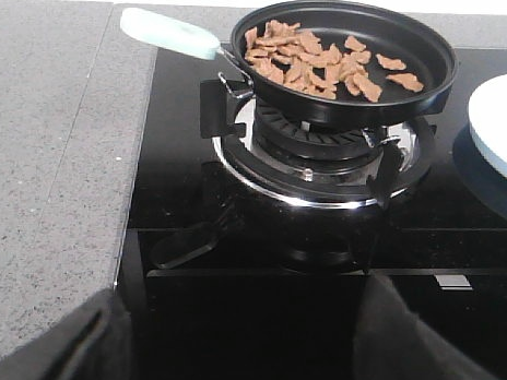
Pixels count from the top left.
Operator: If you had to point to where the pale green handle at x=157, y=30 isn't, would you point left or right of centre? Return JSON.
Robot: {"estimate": "right"}
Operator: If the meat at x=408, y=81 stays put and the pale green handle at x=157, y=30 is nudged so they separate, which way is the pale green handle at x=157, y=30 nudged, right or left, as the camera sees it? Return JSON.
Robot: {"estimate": "left"}
